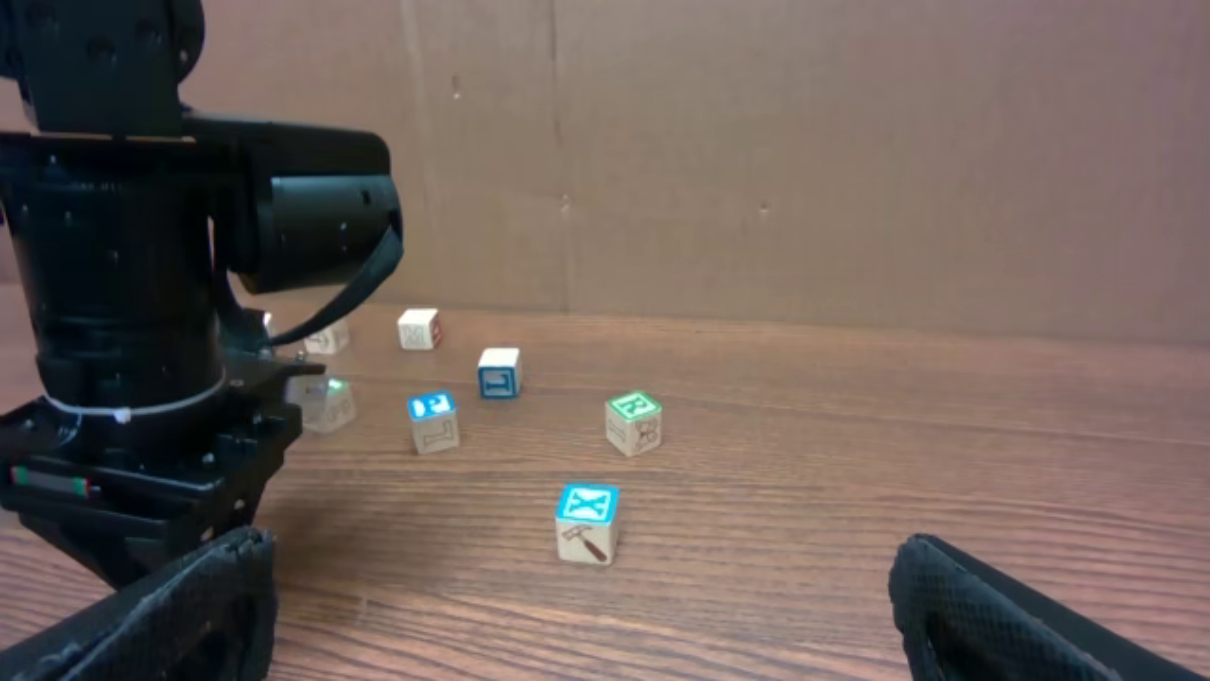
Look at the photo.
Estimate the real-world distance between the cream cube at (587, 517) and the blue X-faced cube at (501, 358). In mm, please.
Roughly 199 mm
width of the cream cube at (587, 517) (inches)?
Roughly 1.2 in
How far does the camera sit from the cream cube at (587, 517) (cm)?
Roughly 32.4 cm
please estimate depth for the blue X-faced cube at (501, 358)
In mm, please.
Roughly 493 mm
